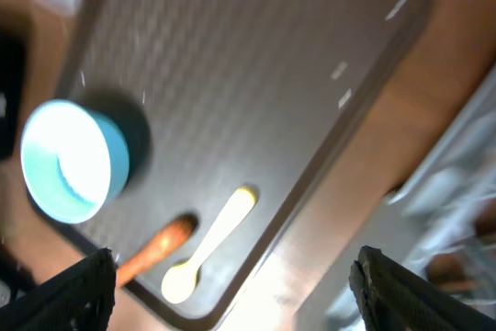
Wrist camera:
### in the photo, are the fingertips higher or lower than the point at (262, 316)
Higher.

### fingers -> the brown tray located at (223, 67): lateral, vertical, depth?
Left by 0.3 in, up by 1.5 in and forward by 8.8 in.

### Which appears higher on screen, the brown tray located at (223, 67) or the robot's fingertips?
The brown tray located at (223, 67).

